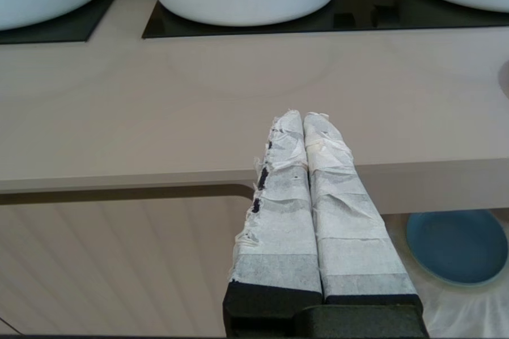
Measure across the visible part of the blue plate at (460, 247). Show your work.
Actual size ≈ 18.6 cm
Opposite edges: (411, 251), (508, 245)
Size in pixels = √((508 − 411)² + (251 − 245)²) = 97 px
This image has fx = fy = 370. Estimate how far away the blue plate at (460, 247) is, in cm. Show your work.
Depth = focal length × actual size / size in pixels = 370 × 18.6 / 97 = 70.9 cm
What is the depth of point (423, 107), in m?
0.42
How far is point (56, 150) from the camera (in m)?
0.38
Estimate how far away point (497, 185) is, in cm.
39.5
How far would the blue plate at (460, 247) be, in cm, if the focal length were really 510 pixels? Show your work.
Depth = focal length × actual size / size in pixels = 510 × 18.6 / 97 = 97.8 cm
